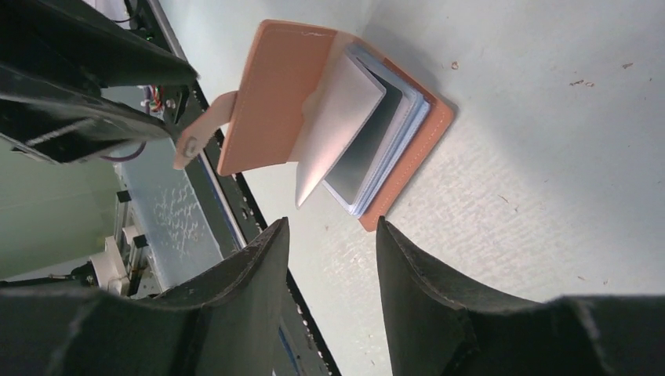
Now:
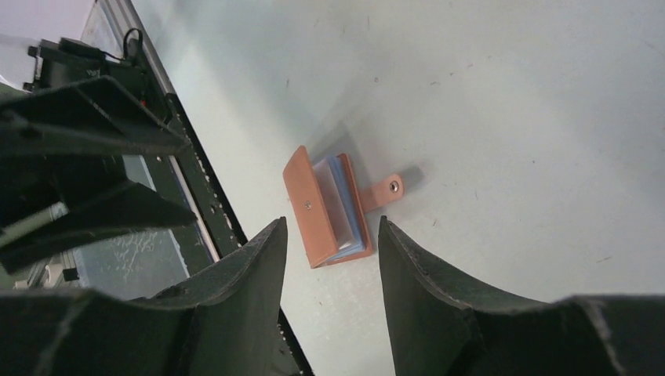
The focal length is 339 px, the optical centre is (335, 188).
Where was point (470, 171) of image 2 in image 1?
[646, 272]
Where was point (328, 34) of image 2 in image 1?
out of view
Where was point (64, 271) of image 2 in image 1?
[134, 238]
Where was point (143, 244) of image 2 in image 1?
[188, 231]
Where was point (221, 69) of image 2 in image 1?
[229, 32]
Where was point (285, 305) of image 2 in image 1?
[331, 347]
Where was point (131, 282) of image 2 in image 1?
[186, 264]
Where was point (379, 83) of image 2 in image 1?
[459, 72]
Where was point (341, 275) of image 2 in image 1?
hidden
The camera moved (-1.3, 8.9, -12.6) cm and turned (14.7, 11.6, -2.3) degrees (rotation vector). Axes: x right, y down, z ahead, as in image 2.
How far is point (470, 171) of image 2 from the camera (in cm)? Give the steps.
Match in image 1: (646, 272)
Lens distortion: small
With the camera's turn undone = (646, 272) rotated by (-14.7, -11.6, 2.3) degrees = (556, 363)
Parallax in y = 363 − 171 = 192 px
Pixels from centre = 363 − 188 = 175 px
Depth = (focal length × move down − pixels from centre × move ahead) / parallax = (339 × 8.9 − 175 × (-12.6)) / 192 = (3017.1 − (-2205)) / 192 = 5222.1 / 192 = 27.2 cm
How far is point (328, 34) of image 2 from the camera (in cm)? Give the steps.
Match in image 1: out of view, so can't triangulate
Depth by eye ≈ 35.4 cm
